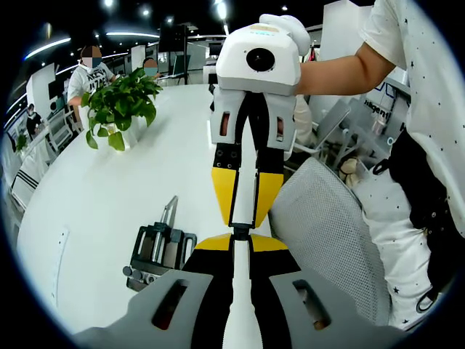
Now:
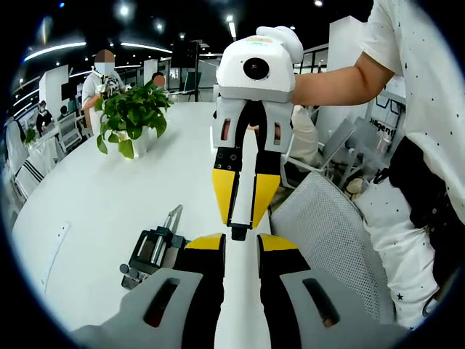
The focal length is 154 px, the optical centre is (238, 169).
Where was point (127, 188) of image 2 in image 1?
[121, 183]
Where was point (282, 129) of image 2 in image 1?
[285, 123]
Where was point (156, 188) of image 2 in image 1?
[150, 180]
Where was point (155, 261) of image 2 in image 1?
[156, 259]
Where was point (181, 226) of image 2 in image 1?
[178, 219]
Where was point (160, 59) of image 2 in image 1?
[147, 44]
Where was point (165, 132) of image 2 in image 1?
[155, 120]
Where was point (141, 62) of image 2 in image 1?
[128, 49]
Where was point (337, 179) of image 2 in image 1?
[331, 158]
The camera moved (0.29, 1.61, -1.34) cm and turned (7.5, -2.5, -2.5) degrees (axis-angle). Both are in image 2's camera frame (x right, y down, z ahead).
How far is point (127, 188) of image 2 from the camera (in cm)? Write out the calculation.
Same point in image 1: (121, 183)
Lens distortion: too large to triangulate
Estimated depth ≈ 39.8 cm
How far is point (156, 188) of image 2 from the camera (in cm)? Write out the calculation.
Same point in image 1: (150, 180)
Lens distortion: too large to triangulate
Estimated depth ≈ 41.8 cm
